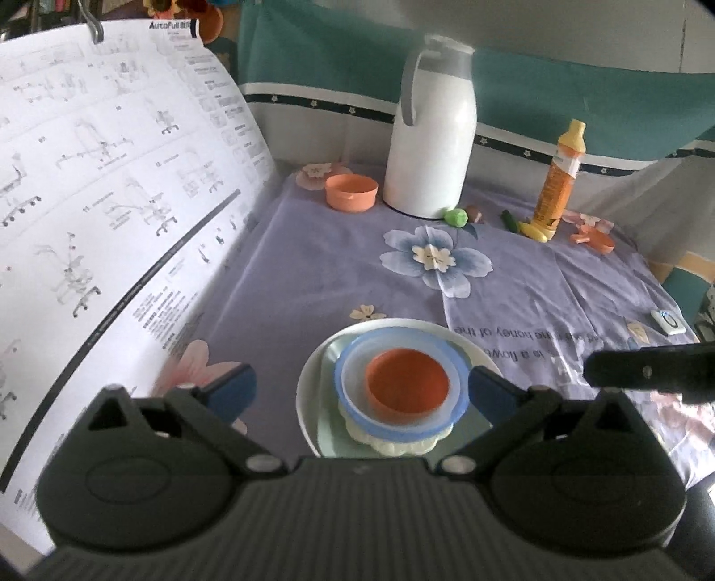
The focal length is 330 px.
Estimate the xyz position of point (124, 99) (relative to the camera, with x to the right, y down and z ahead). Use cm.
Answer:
(-34.0, -26.8, 33.0)

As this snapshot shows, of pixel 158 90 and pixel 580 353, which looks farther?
pixel 158 90

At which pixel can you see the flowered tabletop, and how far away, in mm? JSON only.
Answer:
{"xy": [313, 268], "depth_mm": 425}

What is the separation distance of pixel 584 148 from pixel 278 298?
571mm

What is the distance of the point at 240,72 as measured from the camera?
60.4cm

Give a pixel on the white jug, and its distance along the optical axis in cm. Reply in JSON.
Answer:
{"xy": [431, 134], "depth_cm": 48.4}

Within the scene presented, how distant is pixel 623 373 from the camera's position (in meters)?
0.120

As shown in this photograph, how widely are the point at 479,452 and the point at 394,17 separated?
28.13 inches

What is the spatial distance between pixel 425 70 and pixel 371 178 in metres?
0.253

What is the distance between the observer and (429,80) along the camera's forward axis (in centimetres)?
44.6

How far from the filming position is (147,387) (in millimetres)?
274

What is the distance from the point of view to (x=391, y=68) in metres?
0.548

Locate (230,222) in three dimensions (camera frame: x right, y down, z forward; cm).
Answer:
(-20.1, -9.8, 48.1)

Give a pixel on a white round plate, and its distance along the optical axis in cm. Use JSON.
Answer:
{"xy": [309, 393], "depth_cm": 26.5}

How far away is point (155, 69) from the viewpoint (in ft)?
1.298

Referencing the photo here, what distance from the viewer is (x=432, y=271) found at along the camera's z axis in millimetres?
447

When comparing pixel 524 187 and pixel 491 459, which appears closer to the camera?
pixel 491 459

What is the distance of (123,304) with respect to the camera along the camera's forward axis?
0.280 metres

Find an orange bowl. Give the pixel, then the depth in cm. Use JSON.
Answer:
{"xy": [407, 387], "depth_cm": 25.7}

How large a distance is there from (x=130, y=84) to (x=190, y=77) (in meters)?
0.158

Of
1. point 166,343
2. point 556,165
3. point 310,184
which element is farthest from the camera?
point 310,184

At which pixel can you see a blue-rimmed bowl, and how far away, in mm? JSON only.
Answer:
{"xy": [402, 429], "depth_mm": 206}
